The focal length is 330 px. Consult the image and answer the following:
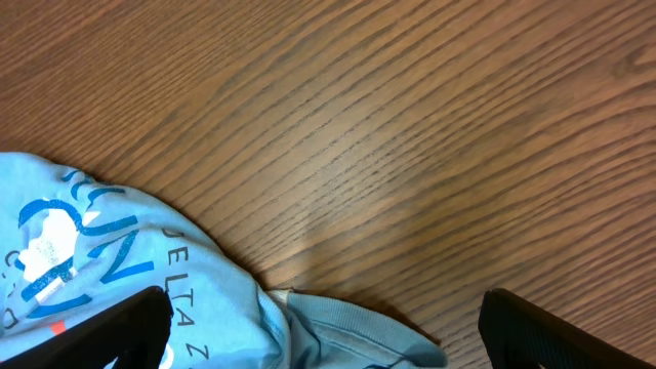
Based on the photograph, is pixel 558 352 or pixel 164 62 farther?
pixel 164 62

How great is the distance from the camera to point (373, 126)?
0.657 ft

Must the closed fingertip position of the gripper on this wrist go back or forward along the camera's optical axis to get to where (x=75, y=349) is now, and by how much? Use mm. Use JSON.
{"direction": "back", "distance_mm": 35}

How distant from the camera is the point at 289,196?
207 millimetres

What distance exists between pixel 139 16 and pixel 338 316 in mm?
239

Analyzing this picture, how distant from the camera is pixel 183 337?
19.6 centimetres

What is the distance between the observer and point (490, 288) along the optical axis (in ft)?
0.613

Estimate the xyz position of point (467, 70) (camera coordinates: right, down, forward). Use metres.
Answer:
(0.084, -0.066, 0.194)

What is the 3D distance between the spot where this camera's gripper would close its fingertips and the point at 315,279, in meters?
0.111

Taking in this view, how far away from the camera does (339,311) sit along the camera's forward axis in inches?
7.60

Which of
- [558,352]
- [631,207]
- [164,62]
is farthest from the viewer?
[164,62]

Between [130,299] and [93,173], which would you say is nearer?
[130,299]

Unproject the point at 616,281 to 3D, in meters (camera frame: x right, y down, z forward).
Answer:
(0.156, 0.053, 0.177)

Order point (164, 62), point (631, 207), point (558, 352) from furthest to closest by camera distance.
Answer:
1. point (164, 62)
2. point (631, 207)
3. point (558, 352)

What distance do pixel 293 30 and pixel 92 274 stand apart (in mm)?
191

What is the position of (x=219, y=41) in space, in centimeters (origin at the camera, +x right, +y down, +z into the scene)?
(-6.9, -9.3, 21.8)

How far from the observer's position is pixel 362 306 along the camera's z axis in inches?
7.78

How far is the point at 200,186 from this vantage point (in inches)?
8.54

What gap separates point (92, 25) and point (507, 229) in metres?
0.306

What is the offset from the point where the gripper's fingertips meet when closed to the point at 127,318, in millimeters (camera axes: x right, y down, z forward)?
(-45, -4, -20)

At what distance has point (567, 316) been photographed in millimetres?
180

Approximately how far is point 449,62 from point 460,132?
0.043m

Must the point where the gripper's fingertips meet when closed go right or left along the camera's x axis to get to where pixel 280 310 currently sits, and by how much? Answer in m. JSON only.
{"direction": "left", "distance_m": 0.026}

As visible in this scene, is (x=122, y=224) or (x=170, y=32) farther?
(x=170, y=32)

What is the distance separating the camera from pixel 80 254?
0.194m

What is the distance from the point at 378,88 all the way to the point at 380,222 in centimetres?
8.1

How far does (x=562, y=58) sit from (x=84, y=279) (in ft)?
0.992
